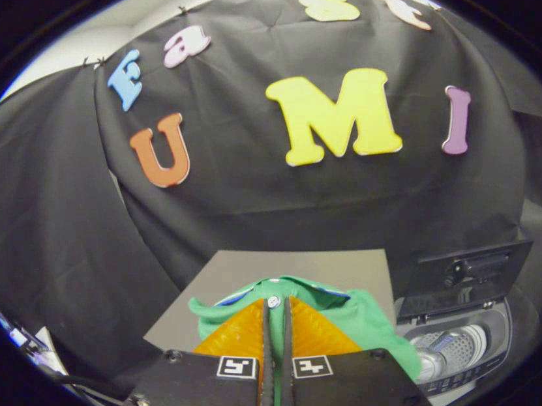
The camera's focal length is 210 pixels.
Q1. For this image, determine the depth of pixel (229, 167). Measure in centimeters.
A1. 71.7 centimeters.

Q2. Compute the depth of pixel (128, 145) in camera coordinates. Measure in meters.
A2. 0.763 meters.

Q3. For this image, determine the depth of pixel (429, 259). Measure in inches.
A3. 11.7 inches.

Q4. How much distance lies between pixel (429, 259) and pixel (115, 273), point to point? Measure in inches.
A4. 40.3 inches.

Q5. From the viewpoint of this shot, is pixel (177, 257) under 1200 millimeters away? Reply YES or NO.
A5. YES.

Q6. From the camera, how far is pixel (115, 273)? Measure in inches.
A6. 25.1 inches.

